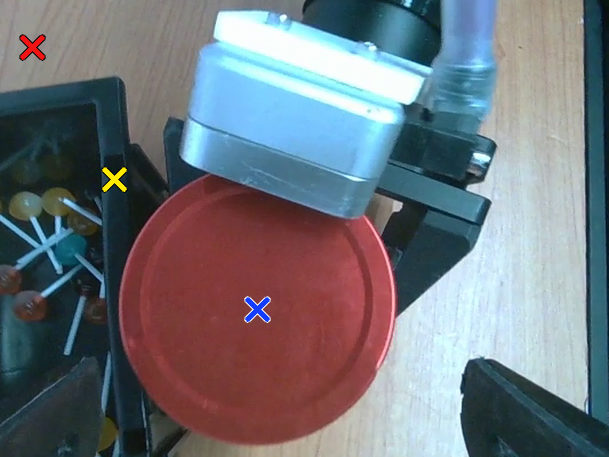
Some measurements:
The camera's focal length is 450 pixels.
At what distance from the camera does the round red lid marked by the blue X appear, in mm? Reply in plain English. 100 mm, roughly.
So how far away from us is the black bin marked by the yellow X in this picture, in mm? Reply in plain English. About 148 mm.
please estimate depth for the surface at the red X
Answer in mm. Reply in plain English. Estimated at 245 mm.
